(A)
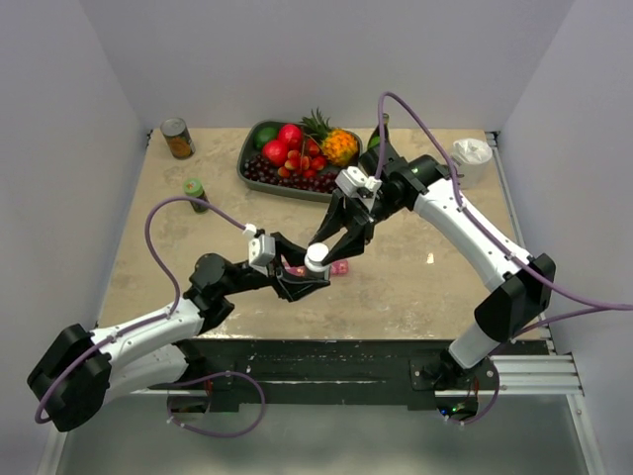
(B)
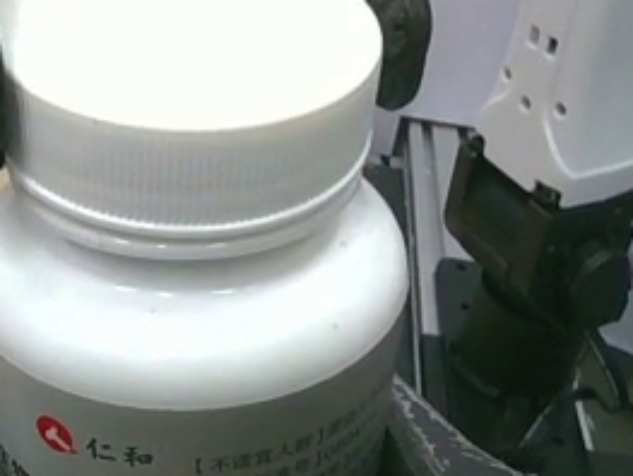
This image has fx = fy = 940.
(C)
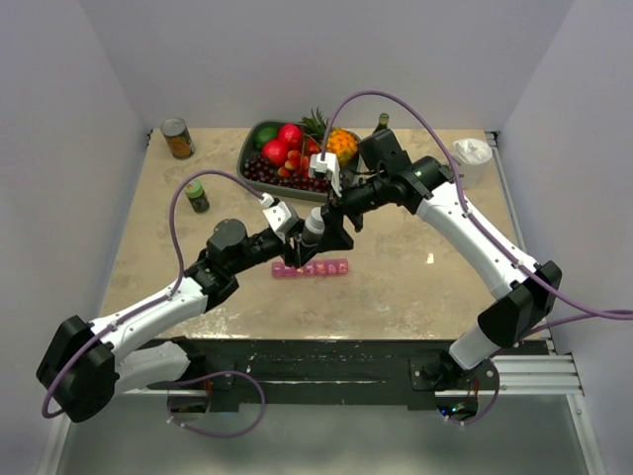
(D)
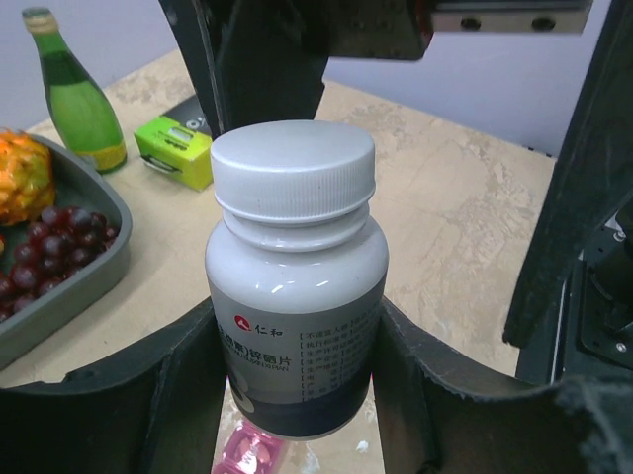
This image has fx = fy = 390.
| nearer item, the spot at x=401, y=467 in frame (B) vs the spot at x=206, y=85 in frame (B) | The spot at x=206, y=85 in frame (B). |
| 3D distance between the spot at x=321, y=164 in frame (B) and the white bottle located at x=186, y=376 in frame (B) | 1 inch. |
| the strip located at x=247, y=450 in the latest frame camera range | 12 inches. |
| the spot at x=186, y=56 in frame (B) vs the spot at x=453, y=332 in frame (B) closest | The spot at x=186, y=56 in frame (B). |
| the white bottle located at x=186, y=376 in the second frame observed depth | 3 inches. |
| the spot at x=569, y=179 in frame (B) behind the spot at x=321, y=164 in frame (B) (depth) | 13 inches. |
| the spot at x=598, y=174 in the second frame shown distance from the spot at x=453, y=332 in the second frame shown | 7 inches. |
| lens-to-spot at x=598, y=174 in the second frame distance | 16 inches. |
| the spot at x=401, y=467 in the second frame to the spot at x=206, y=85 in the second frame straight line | 2 inches. |
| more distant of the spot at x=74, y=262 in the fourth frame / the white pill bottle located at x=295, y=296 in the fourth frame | The spot at x=74, y=262 in the fourth frame. |
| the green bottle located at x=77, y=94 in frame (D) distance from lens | 17 inches. |
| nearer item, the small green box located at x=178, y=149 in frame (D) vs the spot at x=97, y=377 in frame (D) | The spot at x=97, y=377 in frame (D). |
